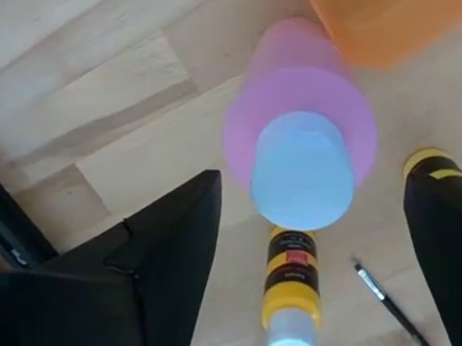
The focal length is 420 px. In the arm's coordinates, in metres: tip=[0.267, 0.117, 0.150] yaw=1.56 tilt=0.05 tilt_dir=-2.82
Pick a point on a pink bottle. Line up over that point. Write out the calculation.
Pink bottle: pixel (299, 116)
Spot straight below the gripper: (312, 189)
Offset right in the picture ≈ -0.003 m
Offset up in the picture ≈ 0.016 m
Picture right, in the arm's axes = (cos(yaw), sin(yaw)) = (cos(1.56), sin(1.56)) = (0.011, 1.000)
Picture up, in the arm's axes = (-sin(yaw), cos(yaw)) = (-1.000, 0.011)
Move = offset right × picture right + offset up × picture up = -0.003 × (0.011, 1.000) + 0.016 × (-1.000, 0.011) = (-0.016, -0.003) m
New position = tip + move = (0.267, 0.117) + (-0.016, -0.003) = (0.251, 0.114) m
Distance to move = √((-0.016)² + (-0.003)²) = 0.016 m
Lined up already (within 0.02 m)? 0.016 < 0.02, so yes
